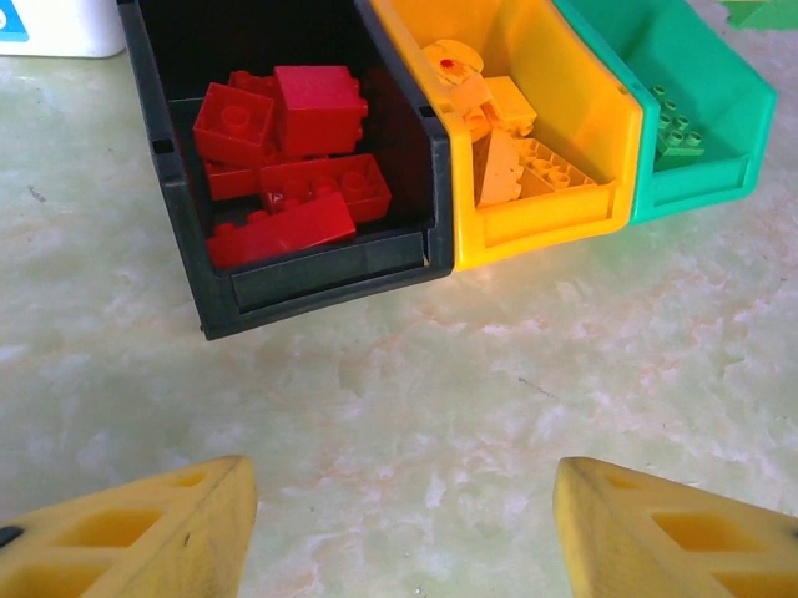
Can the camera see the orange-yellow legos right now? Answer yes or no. yes
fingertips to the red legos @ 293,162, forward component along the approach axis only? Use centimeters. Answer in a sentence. Moving straight along its axis, the tool tip reaches the level of the red legos @ 293,162 after 18.9 centimeters.
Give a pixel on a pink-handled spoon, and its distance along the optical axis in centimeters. I don't see a pink-handled spoon.
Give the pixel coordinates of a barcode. There isn't a barcode in this view.
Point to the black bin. 324,284
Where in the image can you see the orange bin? 536,223
